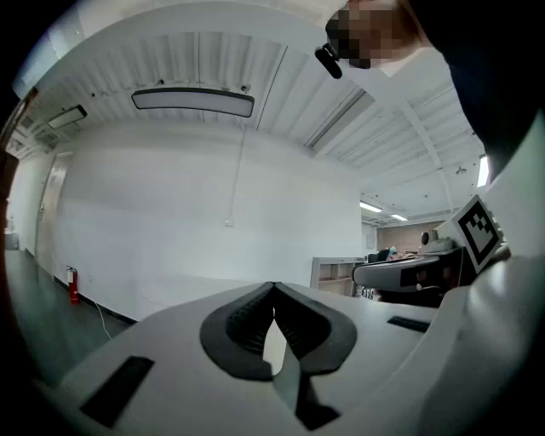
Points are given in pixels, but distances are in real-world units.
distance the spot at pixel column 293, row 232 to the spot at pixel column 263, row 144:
108 centimeters
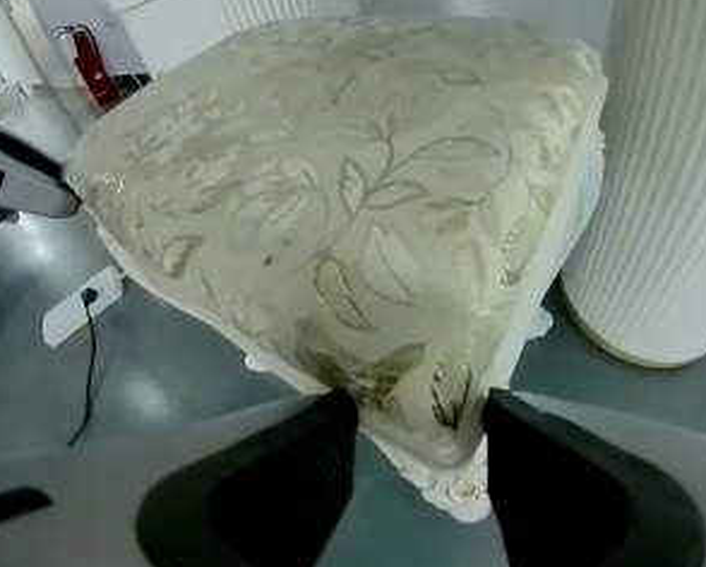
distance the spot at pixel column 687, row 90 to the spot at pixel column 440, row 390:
24 centimeters
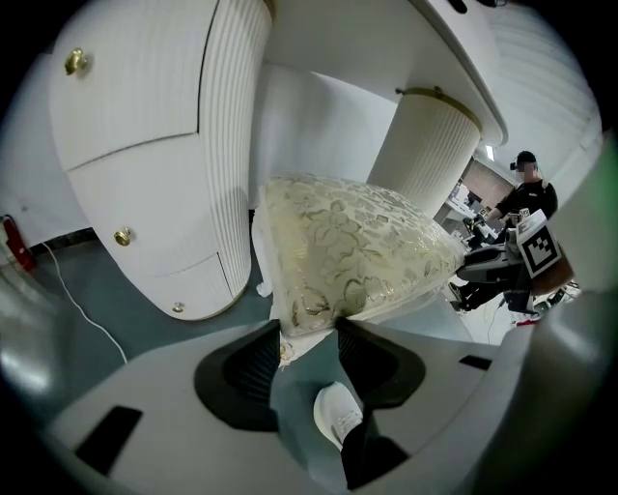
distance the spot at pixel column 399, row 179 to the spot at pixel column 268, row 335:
49 centimeters
